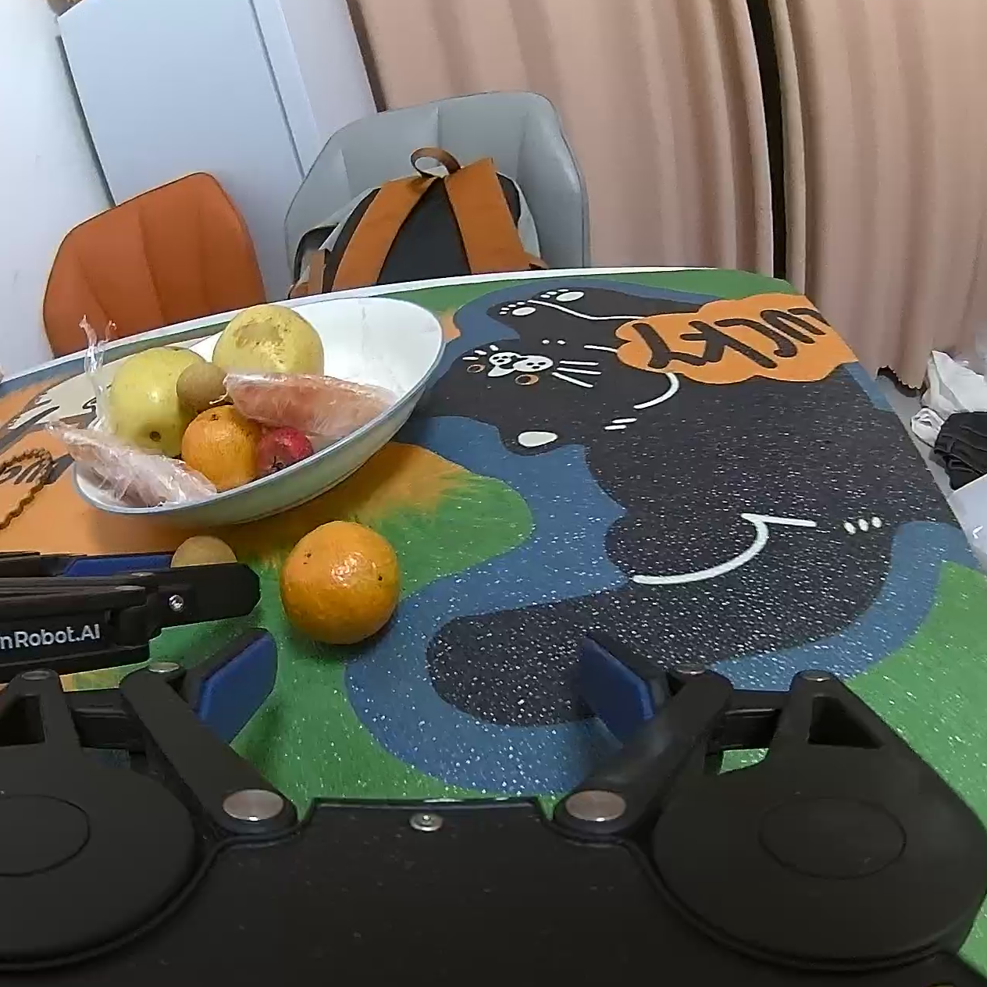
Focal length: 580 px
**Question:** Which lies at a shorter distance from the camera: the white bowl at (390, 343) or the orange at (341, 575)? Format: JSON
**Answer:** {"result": "orange"}

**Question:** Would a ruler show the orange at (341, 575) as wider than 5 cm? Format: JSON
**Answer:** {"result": false}

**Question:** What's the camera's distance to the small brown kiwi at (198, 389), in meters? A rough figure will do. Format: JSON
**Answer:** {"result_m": 0.26}

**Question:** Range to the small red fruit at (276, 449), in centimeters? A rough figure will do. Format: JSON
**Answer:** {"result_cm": 25}

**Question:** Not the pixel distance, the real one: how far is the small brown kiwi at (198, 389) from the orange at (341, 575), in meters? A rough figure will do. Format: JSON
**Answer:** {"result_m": 0.15}

